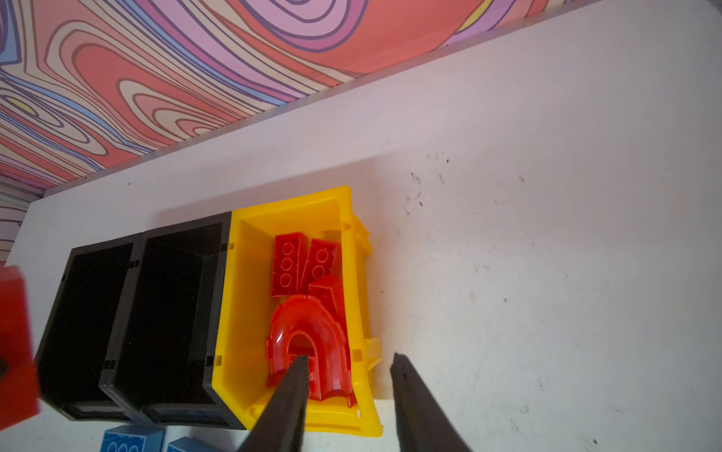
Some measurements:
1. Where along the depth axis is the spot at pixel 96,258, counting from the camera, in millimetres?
Looks like 316 mm.
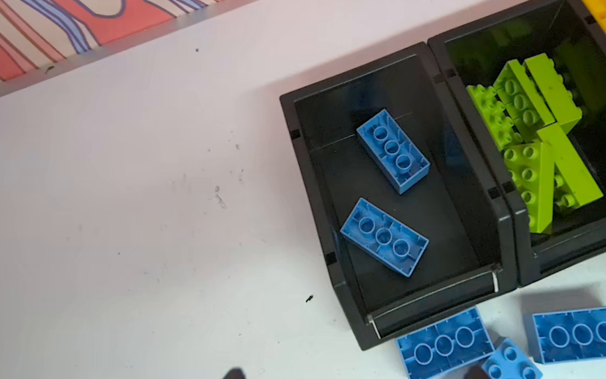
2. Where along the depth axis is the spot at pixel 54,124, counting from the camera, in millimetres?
Looks like 438 mm.
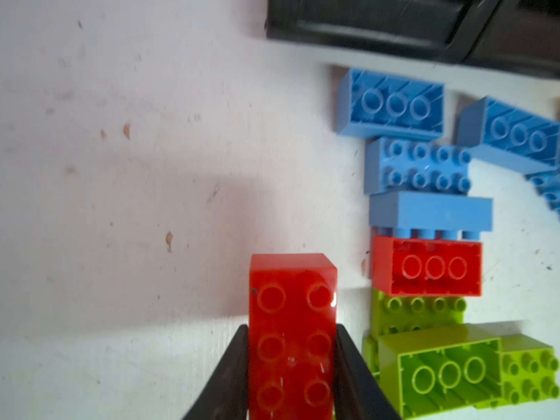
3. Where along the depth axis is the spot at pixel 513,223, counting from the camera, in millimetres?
Looks like 174 mm.
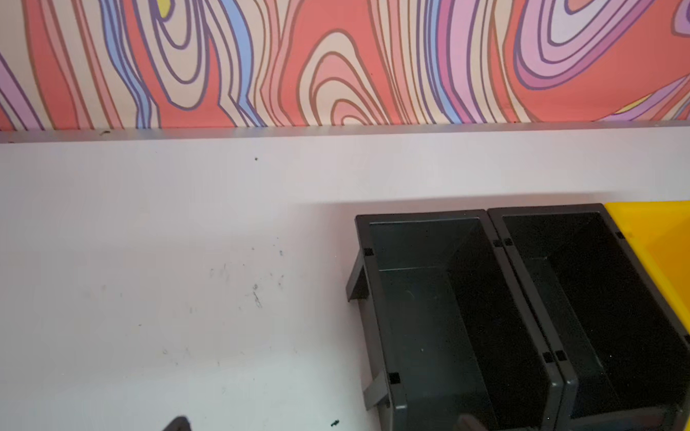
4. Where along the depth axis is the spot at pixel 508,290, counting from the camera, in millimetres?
Looks like 274 mm.
